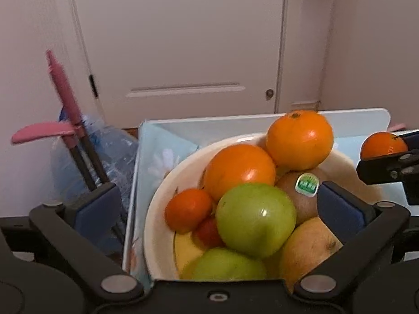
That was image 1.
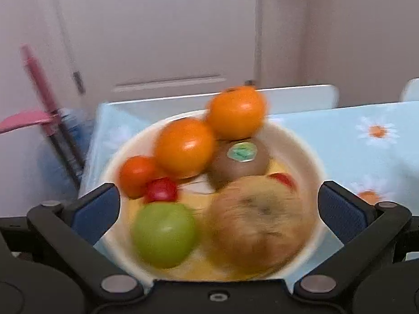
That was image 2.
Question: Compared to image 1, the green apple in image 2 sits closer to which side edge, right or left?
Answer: Left.

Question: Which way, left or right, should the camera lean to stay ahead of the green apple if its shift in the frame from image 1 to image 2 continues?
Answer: Left.

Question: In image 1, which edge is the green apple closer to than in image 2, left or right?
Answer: Right.

